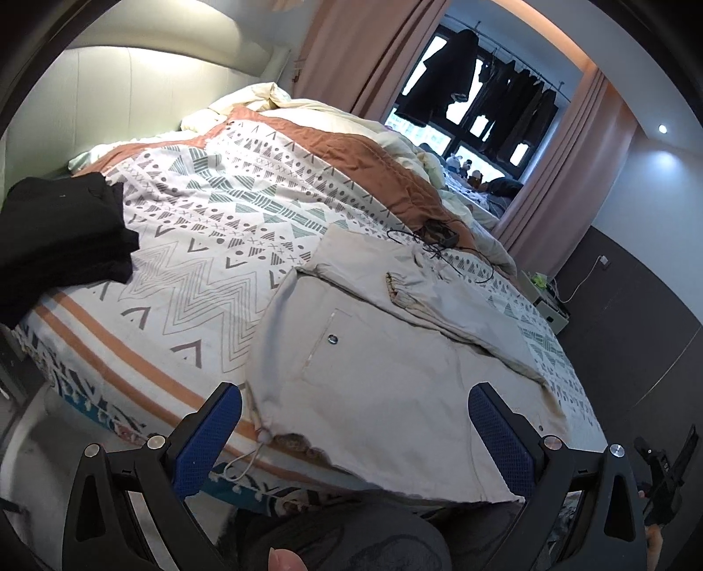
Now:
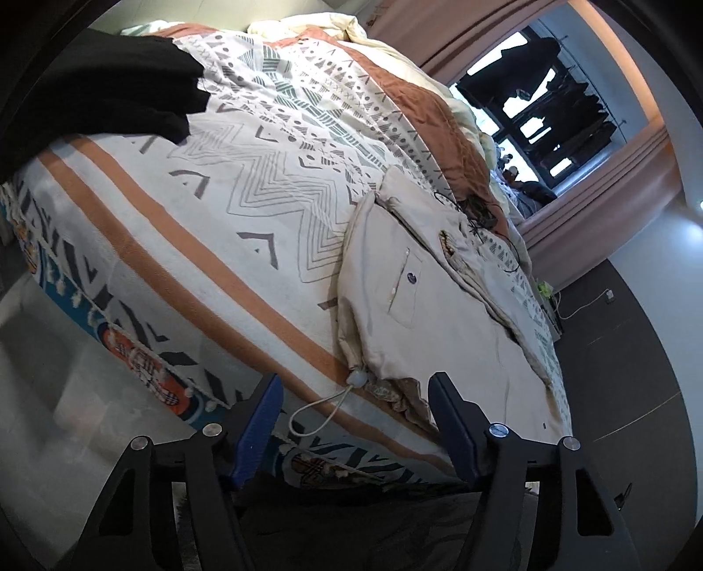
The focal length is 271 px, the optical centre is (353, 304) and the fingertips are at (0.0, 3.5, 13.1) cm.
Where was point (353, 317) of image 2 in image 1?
[252, 396]
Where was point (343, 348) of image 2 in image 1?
[252, 417]
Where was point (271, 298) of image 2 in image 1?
[199, 390]
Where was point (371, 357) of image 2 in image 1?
[264, 422]
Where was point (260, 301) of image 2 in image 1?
[192, 393]
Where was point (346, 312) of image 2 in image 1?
[249, 392]
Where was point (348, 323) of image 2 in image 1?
[251, 400]
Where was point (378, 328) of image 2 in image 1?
[286, 395]
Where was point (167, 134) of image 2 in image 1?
[116, 278]
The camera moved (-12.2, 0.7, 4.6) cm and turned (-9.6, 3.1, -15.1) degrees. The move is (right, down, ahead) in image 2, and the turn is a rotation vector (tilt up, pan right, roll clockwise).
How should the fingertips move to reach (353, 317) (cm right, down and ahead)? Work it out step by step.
Match in image 1: (252, 396)
Lens distortion: too large to triangulate
Depth by eye ≈ 19.8 cm
Right of the camera = (x - centre x) · depth / focal length = (353 - 353) · 19.8 / 271 = 0.0 cm
Down from the camera = (y - centre y) · depth / focal length = (317 - 304) · 19.8 / 271 = 0.9 cm
From the fingertips = (right, down, depth) - fingertips = (0.0, 0.9, 19.8) - (0.0, 3.5, 13.1) = (0.0, -2.6, 6.7) cm
Between the fingers? no
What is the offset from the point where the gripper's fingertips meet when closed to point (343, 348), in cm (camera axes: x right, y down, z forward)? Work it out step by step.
Match in image 1: (252, 417)
Lens distortion: too large to triangulate
Depth by eye ≈ 19.4 cm
Right of the camera = (x - centre x) · depth / focal length = (343 - 353) · 19.4 / 271 = -0.7 cm
Down from the camera = (y - centre y) · depth / focal length = (348 - 304) · 19.4 / 271 = 3.1 cm
From the fingertips = (right, down, depth) - fingertips = (-0.7, 3.1, 19.4) - (0.0, 3.5, 13.1) = (-0.7, -0.4, 6.3) cm
Between the fingers? no
